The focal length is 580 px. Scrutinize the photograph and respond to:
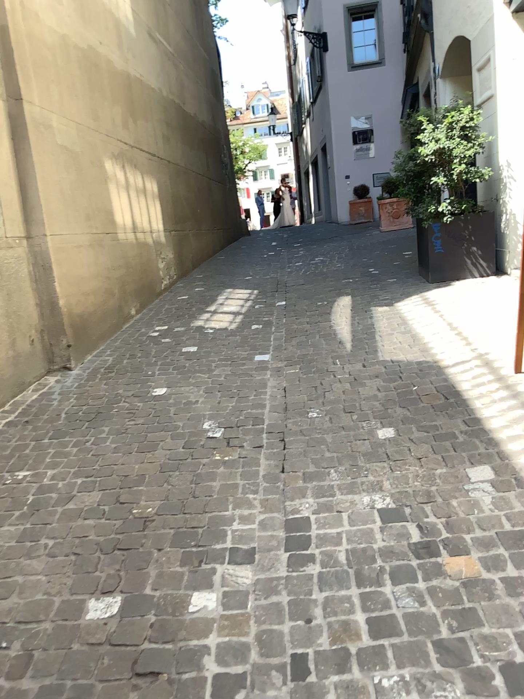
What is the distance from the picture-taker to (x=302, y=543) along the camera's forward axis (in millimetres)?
2127

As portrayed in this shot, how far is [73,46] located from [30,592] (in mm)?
4433

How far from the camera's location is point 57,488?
264 cm

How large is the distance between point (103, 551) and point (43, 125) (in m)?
3.22

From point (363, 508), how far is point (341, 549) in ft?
0.83

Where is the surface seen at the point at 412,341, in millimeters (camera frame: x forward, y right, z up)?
(3979, 1018, 42)

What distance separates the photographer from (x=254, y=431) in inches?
120

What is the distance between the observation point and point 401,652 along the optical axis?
1.62m

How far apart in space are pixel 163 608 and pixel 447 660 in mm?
878

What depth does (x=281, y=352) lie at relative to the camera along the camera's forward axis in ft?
13.8

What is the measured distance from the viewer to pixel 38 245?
395 centimetres

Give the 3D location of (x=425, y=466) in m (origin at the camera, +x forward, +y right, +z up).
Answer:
(2.48, 0.69, -0.51)

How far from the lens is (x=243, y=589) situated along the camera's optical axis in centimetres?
194

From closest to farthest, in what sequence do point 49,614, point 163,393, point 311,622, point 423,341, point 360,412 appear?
point 311,622, point 49,614, point 360,412, point 163,393, point 423,341

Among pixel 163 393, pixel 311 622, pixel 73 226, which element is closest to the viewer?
pixel 311 622

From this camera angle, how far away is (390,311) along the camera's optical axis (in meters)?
4.74

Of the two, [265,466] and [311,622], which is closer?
[311,622]

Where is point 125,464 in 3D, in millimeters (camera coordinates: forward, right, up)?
(2811, -664, -563)

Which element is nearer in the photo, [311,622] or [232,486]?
[311,622]

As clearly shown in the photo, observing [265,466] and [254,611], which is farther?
[265,466]

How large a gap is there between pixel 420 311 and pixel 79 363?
2655 millimetres

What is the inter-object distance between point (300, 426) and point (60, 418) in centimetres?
143

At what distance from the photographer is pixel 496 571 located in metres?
1.86
